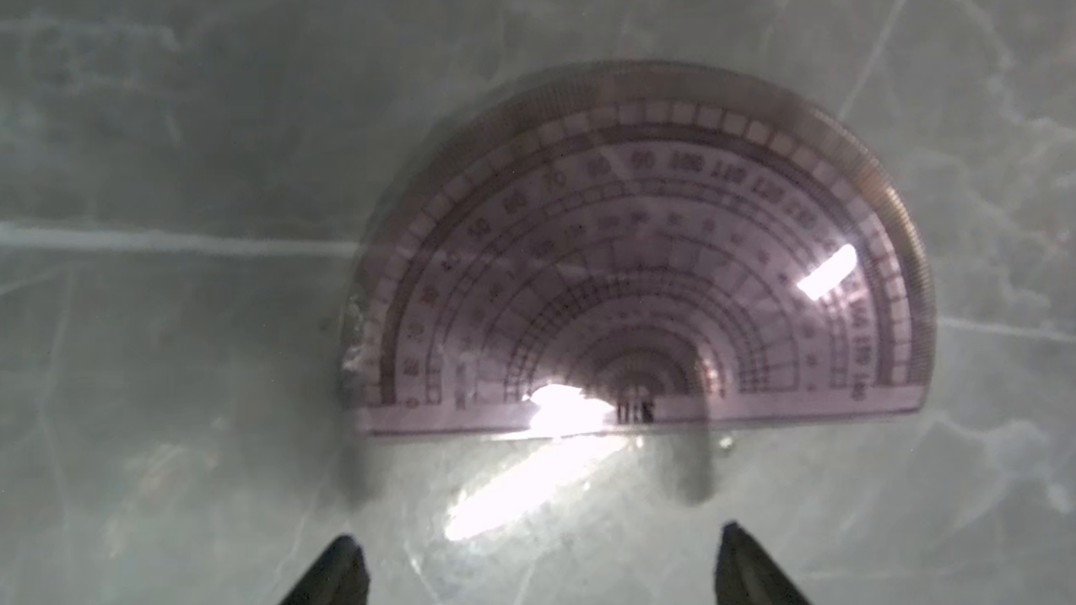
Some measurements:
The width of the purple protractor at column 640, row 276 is 0.057 m.
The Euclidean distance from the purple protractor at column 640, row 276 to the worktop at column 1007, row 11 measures 0.062 m.
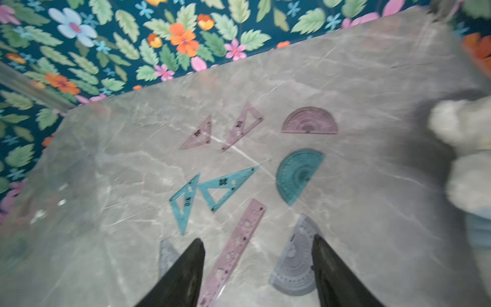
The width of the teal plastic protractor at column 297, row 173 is 0.056 m.
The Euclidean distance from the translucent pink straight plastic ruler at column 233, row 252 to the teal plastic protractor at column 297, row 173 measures 0.157 m.
